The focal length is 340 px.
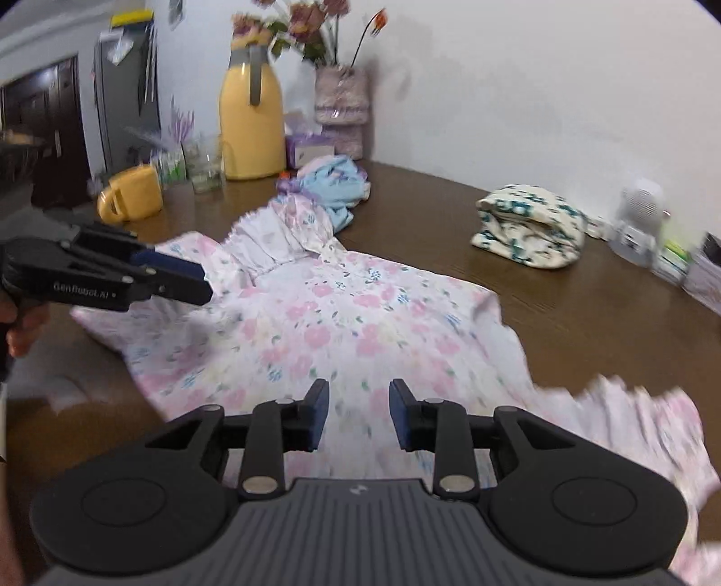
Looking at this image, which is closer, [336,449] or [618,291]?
[336,449]

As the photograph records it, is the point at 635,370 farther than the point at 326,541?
Yes

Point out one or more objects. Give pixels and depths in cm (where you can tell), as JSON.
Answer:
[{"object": "yellow jug", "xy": [251, 122], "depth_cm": 57.7}, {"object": "pink floral dress", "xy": [342, 323]}, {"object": "brown counter", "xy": [562, 306], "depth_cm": 29.7}]

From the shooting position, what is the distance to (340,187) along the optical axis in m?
0.494

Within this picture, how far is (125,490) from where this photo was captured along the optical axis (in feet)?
0.147

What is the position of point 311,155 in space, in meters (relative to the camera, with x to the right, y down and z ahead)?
(-0.111, -0.335, 0.695)

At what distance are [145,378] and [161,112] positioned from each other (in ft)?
9.714

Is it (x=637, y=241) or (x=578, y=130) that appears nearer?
(x=637, y=241)

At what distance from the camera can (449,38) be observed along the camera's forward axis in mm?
512

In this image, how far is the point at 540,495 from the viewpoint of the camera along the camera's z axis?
0.048 meters

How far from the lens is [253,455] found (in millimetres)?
65

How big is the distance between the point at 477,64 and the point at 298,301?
59.2cm

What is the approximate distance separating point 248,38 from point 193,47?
153.1 centimetres

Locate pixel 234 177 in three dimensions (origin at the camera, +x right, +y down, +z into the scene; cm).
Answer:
(-26.8, -27.3, 64.4)

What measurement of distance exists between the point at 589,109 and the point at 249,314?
23.68 inches

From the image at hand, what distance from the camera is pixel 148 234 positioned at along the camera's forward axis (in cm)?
43.7

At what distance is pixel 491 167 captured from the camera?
596mm

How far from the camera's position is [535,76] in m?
0.440
